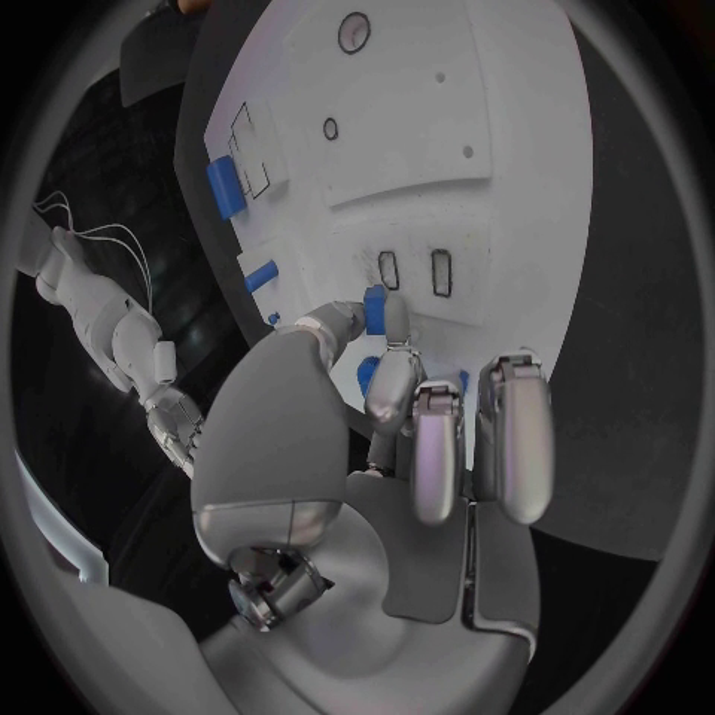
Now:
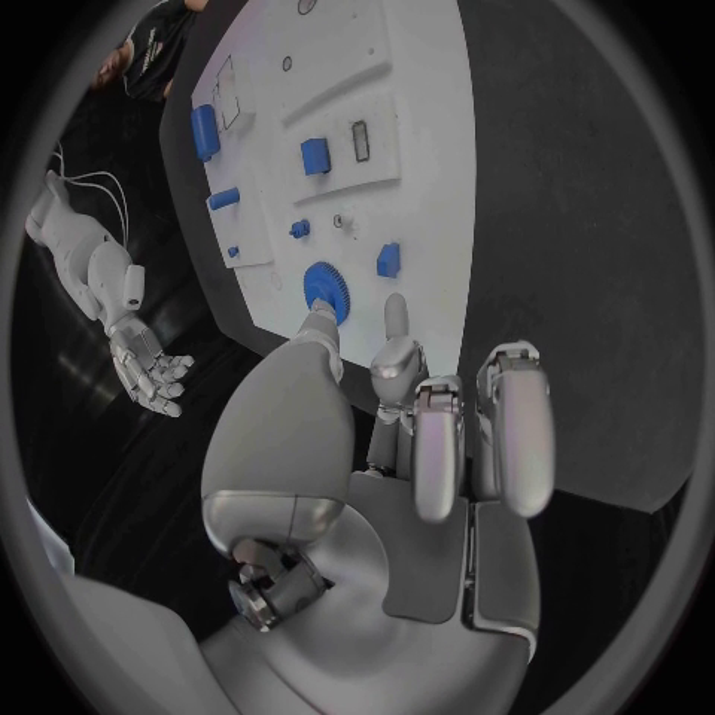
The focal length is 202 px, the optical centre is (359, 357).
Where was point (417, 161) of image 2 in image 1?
[505, 309]
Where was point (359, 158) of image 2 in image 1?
[437, 291]
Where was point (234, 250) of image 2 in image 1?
[275, 317]
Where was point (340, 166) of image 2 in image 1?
[411, 289]
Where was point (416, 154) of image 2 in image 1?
[505, 301]
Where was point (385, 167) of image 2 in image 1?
[469, 312]
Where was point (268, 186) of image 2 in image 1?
[313, 268]
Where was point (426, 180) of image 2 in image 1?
[511, 331]
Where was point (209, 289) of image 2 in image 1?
[243, 325]
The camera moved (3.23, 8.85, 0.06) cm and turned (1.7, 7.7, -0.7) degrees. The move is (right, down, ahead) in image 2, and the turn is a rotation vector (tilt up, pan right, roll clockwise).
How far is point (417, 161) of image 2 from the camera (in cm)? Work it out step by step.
In image 1: (505, 309)
Lens distortion: too large to triangulate
Depth ~ 10.9 cm
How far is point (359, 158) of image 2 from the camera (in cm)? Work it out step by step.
In image 1: (437, 291)
Lens distortion: too large to triangulate
Depth ~ 12.0 cm
